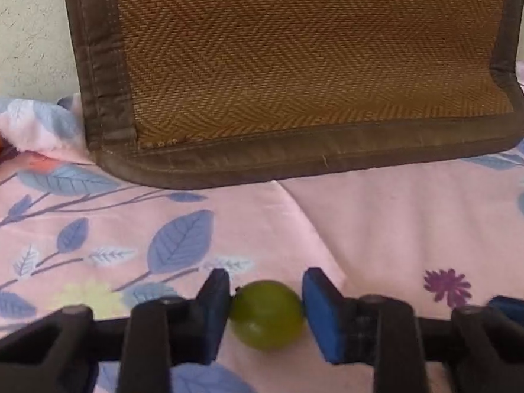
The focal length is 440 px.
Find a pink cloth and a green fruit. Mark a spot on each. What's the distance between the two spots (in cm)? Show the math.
Pink cloth: at (369, 220), depth ~ 22.9 cm
Green fruit: at (267, 316), depth ~ 14.5 cm
Gap across the image ~ 5.8 cm
Depth gap = 22.9 - 14.5 = 8.4 cm
Distance = sqrt(gap across the image**2 + depth gap**2) = sqrt(5.8**2 + 8.4**2) = 10.2 cm
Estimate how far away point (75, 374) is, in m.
0.075
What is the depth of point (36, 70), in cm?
28.0
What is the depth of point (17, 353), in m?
0.073
